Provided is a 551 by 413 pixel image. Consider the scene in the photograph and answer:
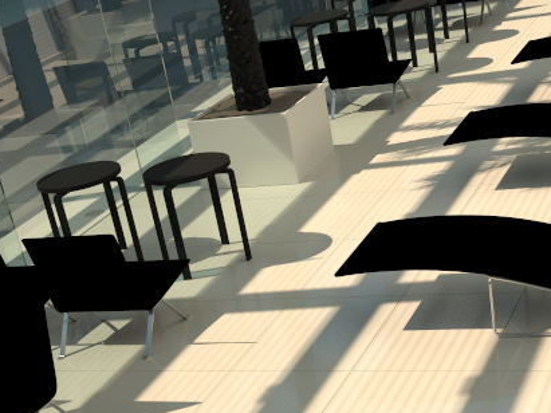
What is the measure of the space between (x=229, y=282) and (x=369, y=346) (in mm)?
1856

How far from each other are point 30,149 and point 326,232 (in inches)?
103

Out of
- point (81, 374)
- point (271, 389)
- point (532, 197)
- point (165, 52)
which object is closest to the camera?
point (271, 389)

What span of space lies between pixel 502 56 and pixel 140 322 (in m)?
7.37

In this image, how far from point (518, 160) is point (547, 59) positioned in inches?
145

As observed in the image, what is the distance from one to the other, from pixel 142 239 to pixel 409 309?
10.8 ft

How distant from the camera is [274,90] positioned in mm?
11904

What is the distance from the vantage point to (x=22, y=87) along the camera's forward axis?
1019 cm

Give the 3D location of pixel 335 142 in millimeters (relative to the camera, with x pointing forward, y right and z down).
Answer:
(12150, 605, -606)

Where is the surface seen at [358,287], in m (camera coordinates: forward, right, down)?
(8.32, 0.58, 0.56)

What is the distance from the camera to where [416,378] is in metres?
6.78

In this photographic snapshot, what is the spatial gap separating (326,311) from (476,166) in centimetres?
303

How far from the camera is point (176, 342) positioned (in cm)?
799

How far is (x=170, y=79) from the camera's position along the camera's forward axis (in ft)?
41.2

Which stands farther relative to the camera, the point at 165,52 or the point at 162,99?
the point at 165,52

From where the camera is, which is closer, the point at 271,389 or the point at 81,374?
the point at 271,389

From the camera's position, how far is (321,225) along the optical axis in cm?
976

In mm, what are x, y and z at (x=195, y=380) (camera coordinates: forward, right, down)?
(7345, -510, 1076)

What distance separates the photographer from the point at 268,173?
1111 cm

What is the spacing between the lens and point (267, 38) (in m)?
14.0

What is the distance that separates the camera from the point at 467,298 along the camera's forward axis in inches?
306

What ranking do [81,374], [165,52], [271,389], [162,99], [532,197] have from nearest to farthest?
[271,389] < [81,374] < [532,197] < [162,99] < [165,52]

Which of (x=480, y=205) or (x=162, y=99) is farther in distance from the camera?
(x=162, y=99)
